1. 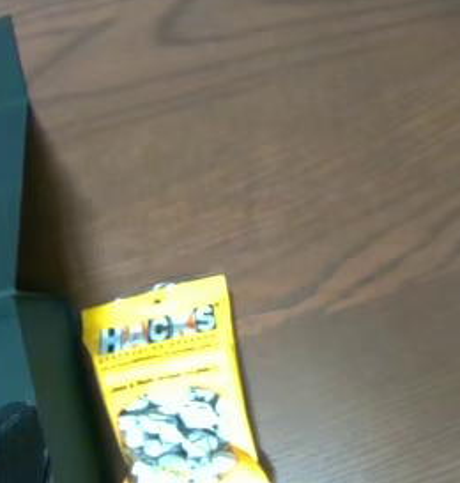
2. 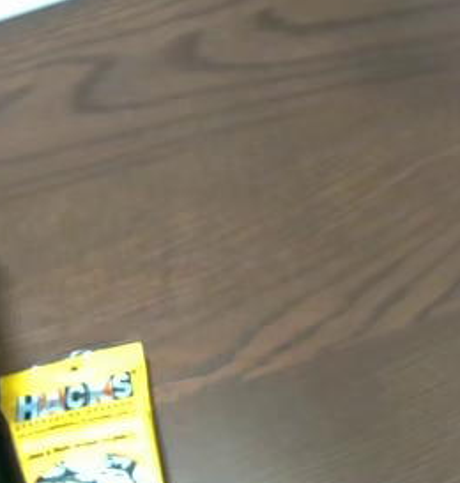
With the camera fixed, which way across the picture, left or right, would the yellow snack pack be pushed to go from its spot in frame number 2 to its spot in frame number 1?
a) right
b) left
a)
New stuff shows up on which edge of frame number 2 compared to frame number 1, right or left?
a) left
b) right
b)
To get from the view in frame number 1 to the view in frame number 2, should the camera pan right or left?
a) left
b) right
b)
